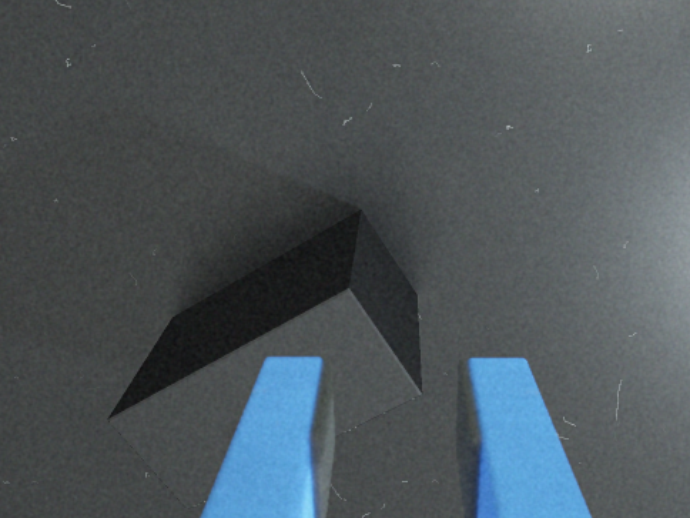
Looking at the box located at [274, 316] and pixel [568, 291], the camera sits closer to the box located at [274, 316].
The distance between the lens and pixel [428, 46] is twenty-nine centimetres.
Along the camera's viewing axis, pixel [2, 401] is thirty-eight centimetres out.
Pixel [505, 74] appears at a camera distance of twenty-nine centimetres.
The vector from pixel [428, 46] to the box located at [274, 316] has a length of thirteen centimetres.
